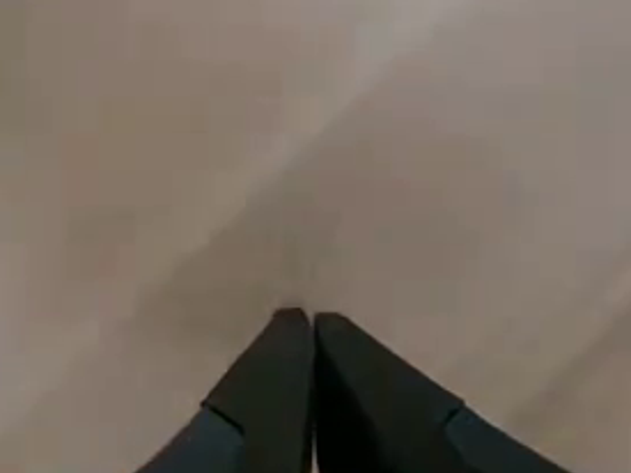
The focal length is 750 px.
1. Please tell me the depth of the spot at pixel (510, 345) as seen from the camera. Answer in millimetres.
127 mm
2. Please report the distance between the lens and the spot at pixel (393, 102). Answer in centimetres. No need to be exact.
11 cm
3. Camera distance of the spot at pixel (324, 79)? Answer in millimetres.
102 mm
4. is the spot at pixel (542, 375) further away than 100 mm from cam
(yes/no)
Yes
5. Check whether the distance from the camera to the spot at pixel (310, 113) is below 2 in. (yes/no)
No
